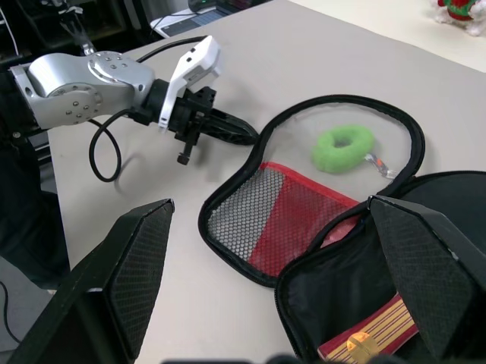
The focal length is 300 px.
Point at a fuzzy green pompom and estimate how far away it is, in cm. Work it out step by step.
Position in the image: (342, 148)
Endpoints: (312, 161), (372, 135)
Size in pixels = sqrt((372 - 312)^2 + (161 - 135)^2) = 65 px
Physical size: about 7.4 cm
Depth = focal length * physical size / size in pixels = 300 * 7.4 / 65 = 34.2 cm
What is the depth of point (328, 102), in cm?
40.1
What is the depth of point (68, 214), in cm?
33.4
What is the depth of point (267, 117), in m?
0.397
